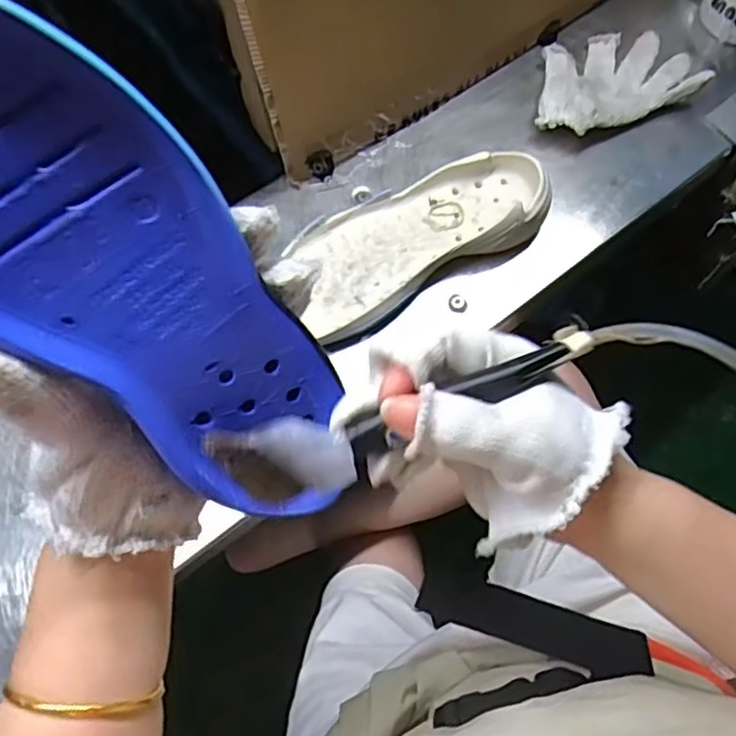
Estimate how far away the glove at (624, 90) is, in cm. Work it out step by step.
Opposite edges: (538, 106), (715, 71)
Real span ≈ 18.1 cm
Span in the image = √((715 - 538)² + (106 - 71)²) = 180 px
Focal length ≈ 660 px
Depth = focal length × real span / span in the image = 660 × 18.1 / 180 = 66.4 cm
